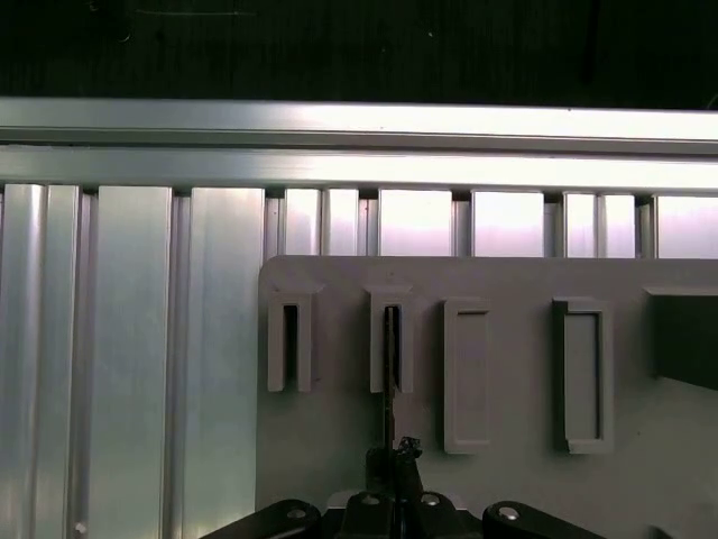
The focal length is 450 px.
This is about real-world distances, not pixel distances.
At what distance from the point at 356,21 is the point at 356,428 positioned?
1035 mm

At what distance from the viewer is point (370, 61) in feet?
3.257

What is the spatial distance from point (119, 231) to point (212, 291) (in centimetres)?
4.7

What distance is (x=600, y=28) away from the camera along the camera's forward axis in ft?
3.322

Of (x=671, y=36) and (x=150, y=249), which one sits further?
(x=671, y=36)

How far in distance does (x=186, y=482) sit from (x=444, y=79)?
1005mm

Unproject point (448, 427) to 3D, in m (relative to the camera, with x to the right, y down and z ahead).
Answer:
(0.034, 0.057, 0.167)

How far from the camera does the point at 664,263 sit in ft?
0.602

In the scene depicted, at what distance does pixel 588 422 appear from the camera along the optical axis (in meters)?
0.170

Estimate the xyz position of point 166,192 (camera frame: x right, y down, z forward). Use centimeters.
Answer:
(-8.0, -3.5, 18.6)

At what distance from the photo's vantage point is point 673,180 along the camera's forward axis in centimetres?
19.1

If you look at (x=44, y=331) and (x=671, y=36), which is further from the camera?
(x=671, y=36)

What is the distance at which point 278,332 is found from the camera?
0.517 ft

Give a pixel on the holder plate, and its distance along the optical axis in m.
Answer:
(466,376), 0.171 m

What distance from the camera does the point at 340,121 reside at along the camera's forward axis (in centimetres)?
18.7

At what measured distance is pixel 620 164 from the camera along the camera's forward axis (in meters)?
0.191

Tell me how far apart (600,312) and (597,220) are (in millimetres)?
44

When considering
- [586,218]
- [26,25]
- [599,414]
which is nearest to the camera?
[599,414]
